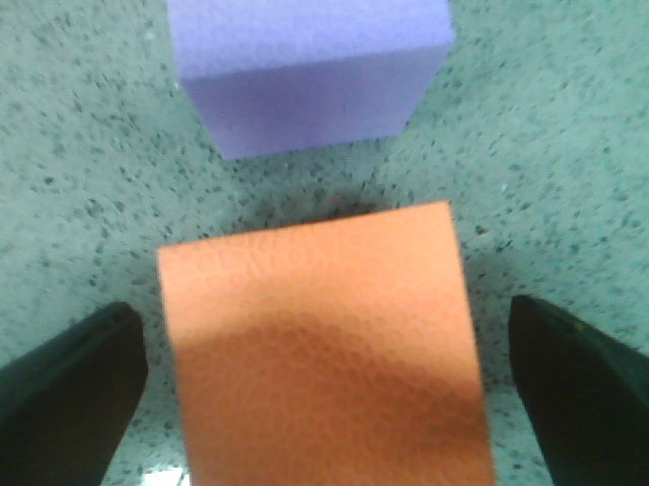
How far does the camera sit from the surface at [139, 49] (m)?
It's roughly 0.169 m from the lens.
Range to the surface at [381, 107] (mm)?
Around 140 mm.
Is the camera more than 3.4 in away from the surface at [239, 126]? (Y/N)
Y
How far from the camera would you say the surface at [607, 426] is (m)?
0.070 m from the camera.
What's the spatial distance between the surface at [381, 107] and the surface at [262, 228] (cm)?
Somewhere around 5.5 cm.
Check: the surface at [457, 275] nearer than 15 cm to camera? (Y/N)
Y
